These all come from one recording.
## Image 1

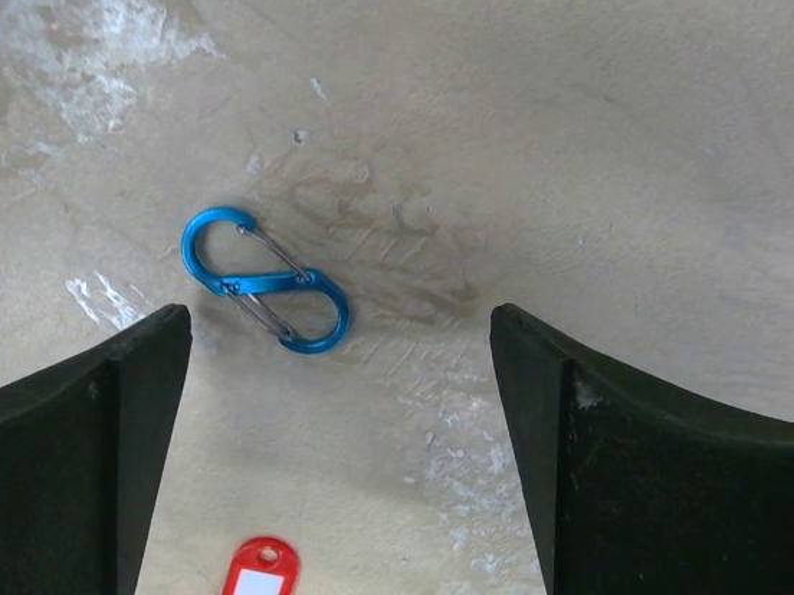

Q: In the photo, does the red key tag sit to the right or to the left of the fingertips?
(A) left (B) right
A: A
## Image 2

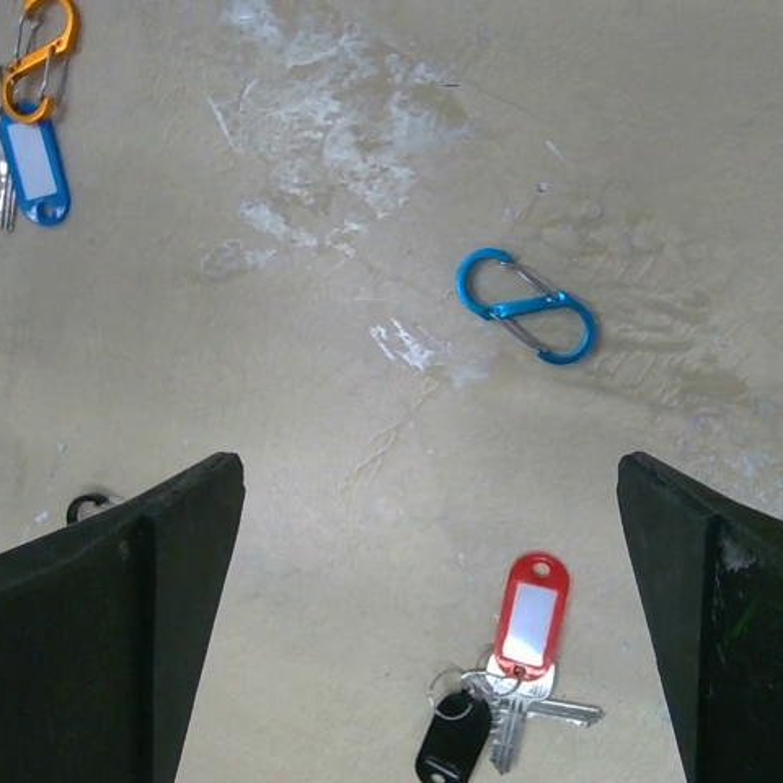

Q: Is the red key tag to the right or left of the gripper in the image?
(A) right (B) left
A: A
